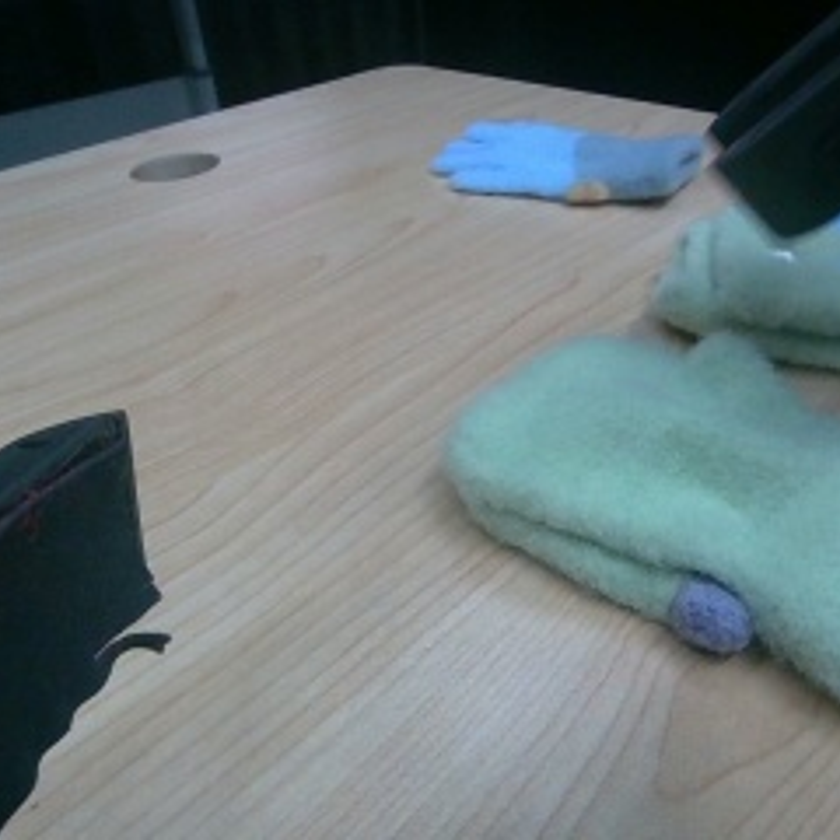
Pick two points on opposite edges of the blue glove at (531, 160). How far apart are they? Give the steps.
Physical span ≈ 12.6 cm
Opposite edges: (443, 152), (691, 175)
Span in the image = √((691 − 443)² + (175 − 152)²) = 249 px
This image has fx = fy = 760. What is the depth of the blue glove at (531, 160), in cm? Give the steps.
Depth = focal length × physical span / span in the image = 760 × 12.6 / 249 = 38.5 cm
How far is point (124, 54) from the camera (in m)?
1.60
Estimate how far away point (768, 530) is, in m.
0.15
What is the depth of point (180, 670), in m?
0.15
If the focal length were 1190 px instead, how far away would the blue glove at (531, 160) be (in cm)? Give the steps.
Depth = focal length × physical span / span in the image = 1190 × 12.6 / 249 = 60.2 cm
